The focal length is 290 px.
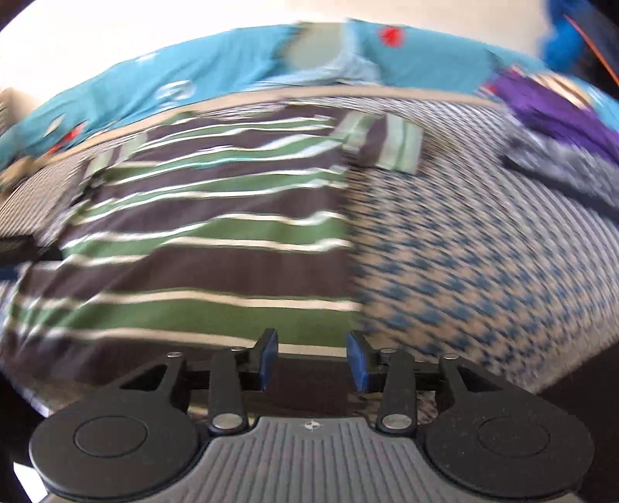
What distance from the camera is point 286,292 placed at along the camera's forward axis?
212 mm

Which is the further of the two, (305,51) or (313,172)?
(305,51)

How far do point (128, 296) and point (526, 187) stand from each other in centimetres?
46.4

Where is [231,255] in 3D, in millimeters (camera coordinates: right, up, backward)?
(-66, 11, -233)

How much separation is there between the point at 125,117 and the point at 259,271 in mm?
616

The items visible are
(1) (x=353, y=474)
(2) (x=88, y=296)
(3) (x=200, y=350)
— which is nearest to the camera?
(1) (x=353, y=474)

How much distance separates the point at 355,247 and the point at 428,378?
0.174 meters

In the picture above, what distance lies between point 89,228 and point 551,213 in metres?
0.571

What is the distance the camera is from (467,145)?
37.4cm

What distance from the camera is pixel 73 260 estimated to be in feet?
0.825

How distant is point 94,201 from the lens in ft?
1.112

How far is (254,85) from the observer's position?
1.667 feet

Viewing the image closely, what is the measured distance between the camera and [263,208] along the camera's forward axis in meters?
0.275

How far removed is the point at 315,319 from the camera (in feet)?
0.648

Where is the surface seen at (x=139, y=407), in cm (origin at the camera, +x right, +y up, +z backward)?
(-4.1, -3.3, -5.4)

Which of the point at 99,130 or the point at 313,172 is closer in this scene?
the point at 313,172

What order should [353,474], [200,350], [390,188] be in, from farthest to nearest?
[390,188] > [200,350] > [353,474]

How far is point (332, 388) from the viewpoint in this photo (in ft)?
0.552

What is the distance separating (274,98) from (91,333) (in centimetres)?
52.4

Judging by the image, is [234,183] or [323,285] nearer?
[323,285]

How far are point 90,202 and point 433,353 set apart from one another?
47.3cm

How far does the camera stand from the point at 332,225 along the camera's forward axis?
252 millimetres

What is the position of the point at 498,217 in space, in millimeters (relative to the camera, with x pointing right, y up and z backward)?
(204, 55, -263)
